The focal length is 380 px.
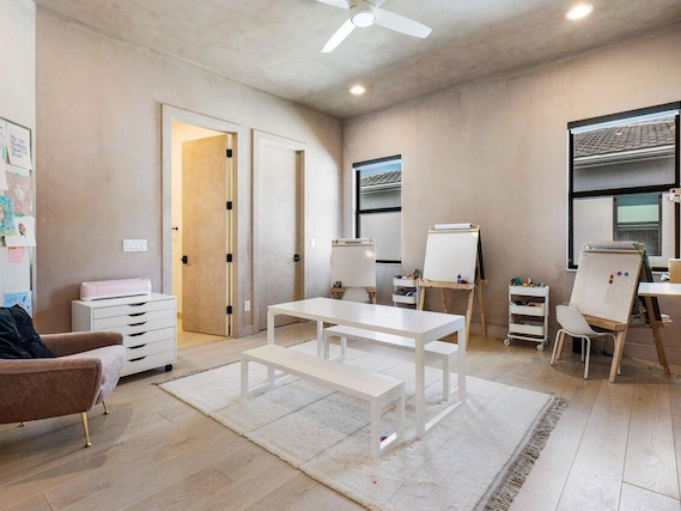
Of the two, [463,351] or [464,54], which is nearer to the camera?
[463,351]

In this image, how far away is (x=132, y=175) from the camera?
12.4ft

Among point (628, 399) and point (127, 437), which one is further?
point (628, 399)

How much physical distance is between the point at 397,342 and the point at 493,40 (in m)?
3.09

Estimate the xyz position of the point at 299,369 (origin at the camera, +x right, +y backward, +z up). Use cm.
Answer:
(-26, -240, -72)

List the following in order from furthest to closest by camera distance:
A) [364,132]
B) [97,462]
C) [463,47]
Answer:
[364,132]
[463,47]
[97,462]

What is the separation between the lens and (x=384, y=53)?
3.97 m

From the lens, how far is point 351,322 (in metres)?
2.55

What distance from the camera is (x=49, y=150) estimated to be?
3.25 metres

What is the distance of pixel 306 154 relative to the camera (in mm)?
5520

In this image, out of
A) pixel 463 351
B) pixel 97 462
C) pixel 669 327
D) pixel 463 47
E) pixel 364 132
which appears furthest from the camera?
pixel 364 132

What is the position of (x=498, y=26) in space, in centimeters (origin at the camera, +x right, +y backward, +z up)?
(146, -346, 210)

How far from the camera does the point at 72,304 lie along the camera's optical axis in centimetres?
334

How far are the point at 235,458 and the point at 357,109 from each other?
495cm

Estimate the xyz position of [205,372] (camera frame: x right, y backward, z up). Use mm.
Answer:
(-1198, -3371, -1041)

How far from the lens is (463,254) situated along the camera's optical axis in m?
4.49

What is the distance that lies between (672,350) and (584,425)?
195cm

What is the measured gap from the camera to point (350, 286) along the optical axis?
17.0 feet

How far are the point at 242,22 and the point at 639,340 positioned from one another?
4.85 meters

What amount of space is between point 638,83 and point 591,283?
2016mm

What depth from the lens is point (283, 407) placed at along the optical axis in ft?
8.66

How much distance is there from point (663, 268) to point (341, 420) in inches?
137

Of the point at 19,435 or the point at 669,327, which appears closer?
the point at 19,435
